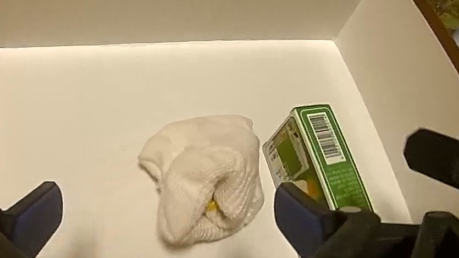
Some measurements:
[INFO] the white cloth seen at 200,160 width (real): 2 inches.
[INFO] the white cloth seen at 200,160 or the brown-rimmed box seen at 62,41 nearer camera: The white cloth.
